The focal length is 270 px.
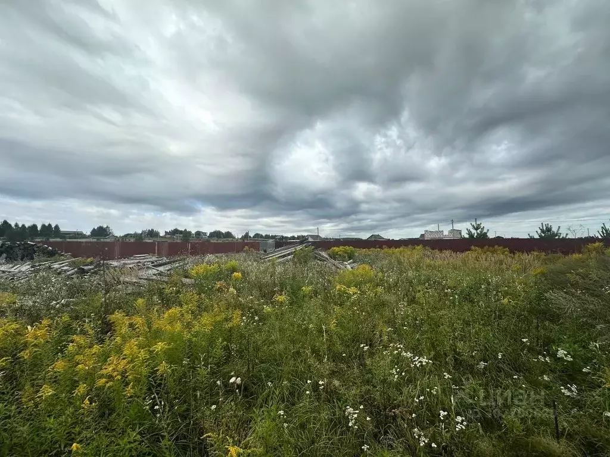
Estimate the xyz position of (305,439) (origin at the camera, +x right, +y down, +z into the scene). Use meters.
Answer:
(0.01, 1.83, 2.38)

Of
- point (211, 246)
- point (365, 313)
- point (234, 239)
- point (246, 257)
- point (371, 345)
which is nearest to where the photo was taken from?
point (371, 345)

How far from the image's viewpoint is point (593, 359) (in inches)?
123

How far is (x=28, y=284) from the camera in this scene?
23.2ft

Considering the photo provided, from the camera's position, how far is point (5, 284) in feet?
24.9

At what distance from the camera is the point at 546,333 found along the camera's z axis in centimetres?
394

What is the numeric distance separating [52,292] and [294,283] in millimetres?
5473

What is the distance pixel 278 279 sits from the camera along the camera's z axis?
8.05m

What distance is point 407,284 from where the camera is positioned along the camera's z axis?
6918 mm

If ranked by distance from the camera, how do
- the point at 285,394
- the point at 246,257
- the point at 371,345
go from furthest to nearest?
the point at 246,257 → the point at 371,345 → the point at 285,394

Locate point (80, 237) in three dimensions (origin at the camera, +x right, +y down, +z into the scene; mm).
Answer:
(-30985, 1276, 37906)

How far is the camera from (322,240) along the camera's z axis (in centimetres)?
2600

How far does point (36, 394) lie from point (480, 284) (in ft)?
25.1

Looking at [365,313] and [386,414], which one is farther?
[365,313]

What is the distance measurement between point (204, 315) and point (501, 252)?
1578cm

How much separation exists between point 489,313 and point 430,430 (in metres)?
3.12

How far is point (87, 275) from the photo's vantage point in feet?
28.5

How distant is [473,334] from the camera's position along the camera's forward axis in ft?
12.6

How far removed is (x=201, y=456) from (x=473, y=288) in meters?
5.92

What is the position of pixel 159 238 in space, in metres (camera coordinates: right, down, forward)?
(-19.94, 1.35, 37.72)

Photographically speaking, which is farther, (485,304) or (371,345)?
(485,304)

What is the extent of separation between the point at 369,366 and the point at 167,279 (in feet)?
22.7
